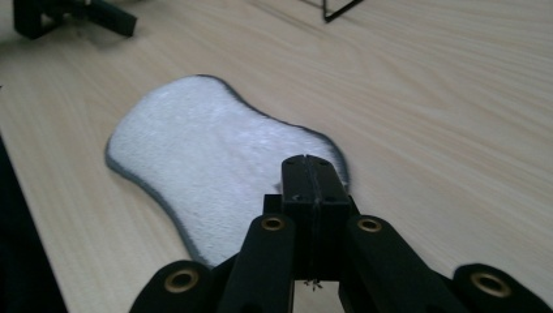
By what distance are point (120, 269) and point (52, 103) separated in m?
0.187

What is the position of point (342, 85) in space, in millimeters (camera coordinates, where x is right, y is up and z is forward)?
(49, 52, 209)

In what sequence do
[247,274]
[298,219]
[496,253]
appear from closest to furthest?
1. [247,274]
2. [298,219]
3. [496,253]

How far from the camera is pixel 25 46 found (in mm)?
327

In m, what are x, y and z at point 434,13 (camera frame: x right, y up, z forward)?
(0.136, 0.122, 0.240)

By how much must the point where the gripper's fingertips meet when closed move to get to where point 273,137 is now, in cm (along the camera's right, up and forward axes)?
(-1.1, 1.9, 7.1)

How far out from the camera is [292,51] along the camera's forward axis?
0.790ft

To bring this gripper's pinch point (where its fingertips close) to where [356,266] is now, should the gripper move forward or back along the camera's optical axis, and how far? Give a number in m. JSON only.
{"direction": "back", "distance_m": 0.050}

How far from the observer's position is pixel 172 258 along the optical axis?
153mm

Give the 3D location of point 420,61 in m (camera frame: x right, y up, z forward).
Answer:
(0.108, 0.070, 0.210)

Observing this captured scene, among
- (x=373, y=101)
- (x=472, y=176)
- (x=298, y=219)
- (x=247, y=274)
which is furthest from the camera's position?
(x=373, y=101)

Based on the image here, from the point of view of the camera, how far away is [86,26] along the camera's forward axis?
330mm

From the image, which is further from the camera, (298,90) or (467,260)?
(298,90)

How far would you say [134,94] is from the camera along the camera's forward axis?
0.241 m

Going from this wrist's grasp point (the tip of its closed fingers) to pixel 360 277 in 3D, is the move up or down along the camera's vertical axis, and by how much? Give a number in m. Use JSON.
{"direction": "down", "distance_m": 0.021}

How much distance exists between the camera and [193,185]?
0.175 meters

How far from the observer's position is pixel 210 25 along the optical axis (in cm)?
28.6

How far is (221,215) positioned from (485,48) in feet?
0.730

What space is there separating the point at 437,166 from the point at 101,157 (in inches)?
8.80

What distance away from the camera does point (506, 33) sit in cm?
21.3

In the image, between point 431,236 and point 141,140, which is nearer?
point 431,236

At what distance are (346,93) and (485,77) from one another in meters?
0.094

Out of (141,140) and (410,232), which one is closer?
(410,232)

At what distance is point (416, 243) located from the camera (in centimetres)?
13.9

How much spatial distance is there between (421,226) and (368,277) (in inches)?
4.09

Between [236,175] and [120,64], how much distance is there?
18.8 centimetres

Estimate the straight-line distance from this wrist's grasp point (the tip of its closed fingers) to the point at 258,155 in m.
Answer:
0.069
